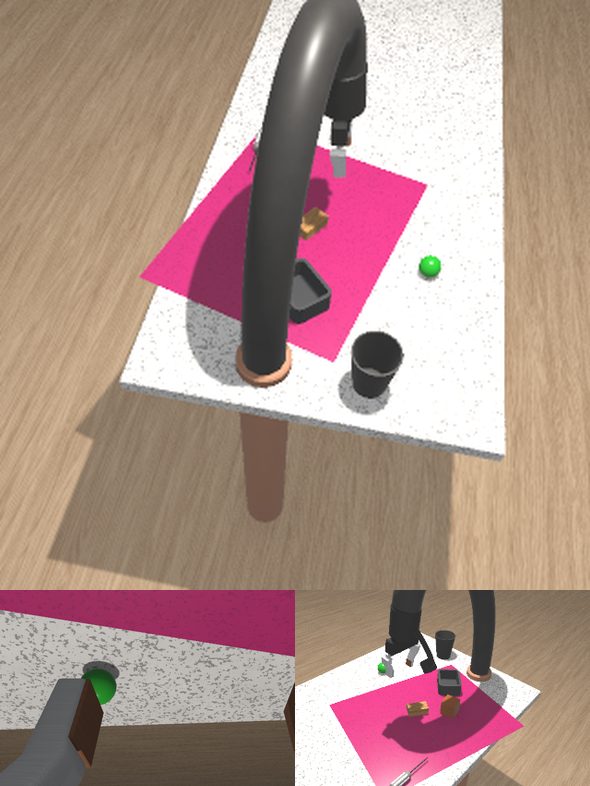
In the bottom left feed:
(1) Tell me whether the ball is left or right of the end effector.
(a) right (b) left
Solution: (b) left
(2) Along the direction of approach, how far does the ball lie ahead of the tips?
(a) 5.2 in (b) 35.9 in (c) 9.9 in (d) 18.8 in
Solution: (a) 5.2 in
